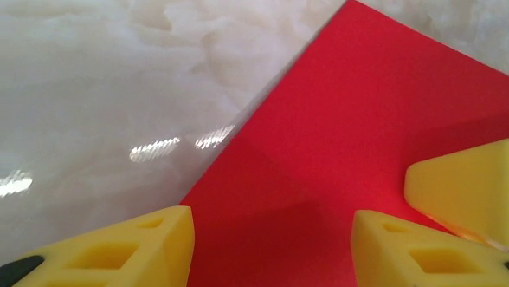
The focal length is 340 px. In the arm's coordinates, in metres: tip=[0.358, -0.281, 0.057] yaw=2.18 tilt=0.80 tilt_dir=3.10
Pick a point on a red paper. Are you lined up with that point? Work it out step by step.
Red paper: at (377, 99)
Where the gripper would land if lowered vertically: (234, 210)
Gap right in the picture ≈ 0.058 m
Gap up in the picture ≈ 0.041 m
Picture right, in the arm's axes = (cos(yaw), sin(yaw)) = (cos(2.18), sin(2.18)) = (-0.572, 0.820)
Picture up, in the arm's axes = (-sin(yaw), cos(yaw)) = (-0.820, -0.572)
Move = gap right × picture right + gap up × picture up = 0.058 × (-0.572, 0.820) + 0.041 × (-0.820, -0.572) = (-0.067, 0.024) m
Target = tip + move = (0.358, -0.281) + (-0.067, 0.024) = (0.291, -0.257) m
Distance to move = √((-0.067)² + 0.024²) = 0.071 m
Lined up (within 0.02 m)? 0.071 ≥ 0.02, so no
